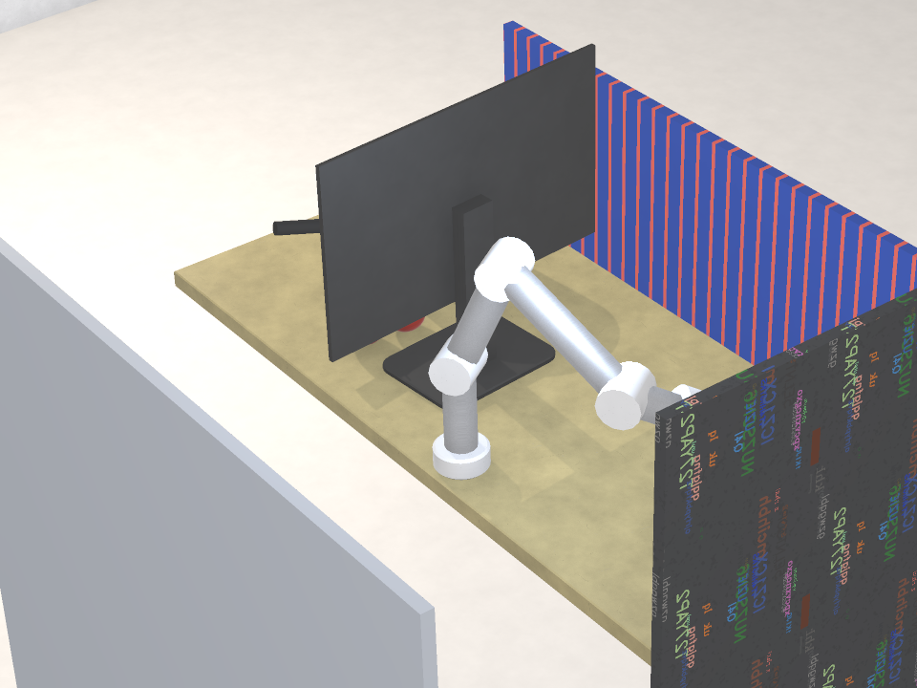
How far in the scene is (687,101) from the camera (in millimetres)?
6011

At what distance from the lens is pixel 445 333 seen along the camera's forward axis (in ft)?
12.288

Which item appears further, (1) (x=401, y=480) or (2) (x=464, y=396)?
(1) (x=401, y=480)

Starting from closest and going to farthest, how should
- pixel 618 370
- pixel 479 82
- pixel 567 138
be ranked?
pixel 618 370, pixel 567 138, pixel 479 82

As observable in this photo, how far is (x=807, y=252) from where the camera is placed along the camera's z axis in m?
3.697

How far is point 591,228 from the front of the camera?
12.318 ft

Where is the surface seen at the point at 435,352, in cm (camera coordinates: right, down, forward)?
(-3.5, 1.2, 370.3)

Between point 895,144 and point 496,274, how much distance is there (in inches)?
108.84

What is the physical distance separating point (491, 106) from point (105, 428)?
70.0 centimetres

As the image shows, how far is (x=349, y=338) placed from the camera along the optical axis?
349.3 cm

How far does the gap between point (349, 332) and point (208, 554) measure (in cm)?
41.7

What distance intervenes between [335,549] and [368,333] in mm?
651

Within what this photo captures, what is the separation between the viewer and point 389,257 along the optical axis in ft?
11.417

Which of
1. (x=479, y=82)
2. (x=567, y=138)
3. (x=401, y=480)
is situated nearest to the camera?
(x=567, y=138)

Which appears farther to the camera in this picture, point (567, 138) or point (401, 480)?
point (401, 480)

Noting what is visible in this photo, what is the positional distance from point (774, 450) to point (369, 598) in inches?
21.57

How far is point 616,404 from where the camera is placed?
10.310 ft

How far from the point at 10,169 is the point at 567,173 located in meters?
2.486

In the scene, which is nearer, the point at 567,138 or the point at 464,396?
the point at 464,396

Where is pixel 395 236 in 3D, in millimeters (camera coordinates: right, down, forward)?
(-87, -150, 3472)

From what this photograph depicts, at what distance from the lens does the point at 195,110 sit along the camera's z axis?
19.841ft

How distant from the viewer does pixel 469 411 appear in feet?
11.191

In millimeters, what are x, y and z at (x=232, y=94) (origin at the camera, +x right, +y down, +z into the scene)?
(-555, -613, 6112)
